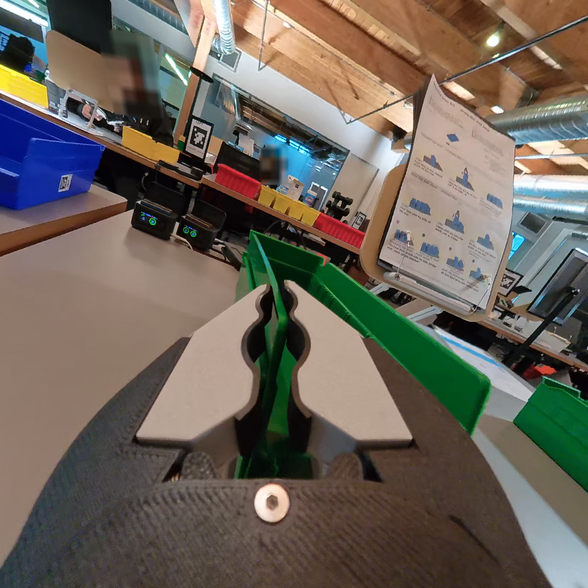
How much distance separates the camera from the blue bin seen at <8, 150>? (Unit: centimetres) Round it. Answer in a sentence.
I'd say 56 cm.
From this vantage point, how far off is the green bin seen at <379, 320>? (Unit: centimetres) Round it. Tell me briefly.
Somewhere near 22 cm.
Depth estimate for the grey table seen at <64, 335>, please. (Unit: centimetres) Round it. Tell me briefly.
24 cm.
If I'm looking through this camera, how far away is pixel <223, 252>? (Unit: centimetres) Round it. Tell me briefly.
68 cm or so.
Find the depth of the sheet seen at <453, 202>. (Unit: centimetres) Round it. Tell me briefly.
Close to 62 cm.
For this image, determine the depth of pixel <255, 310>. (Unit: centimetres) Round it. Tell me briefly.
Roughly 11 cm.
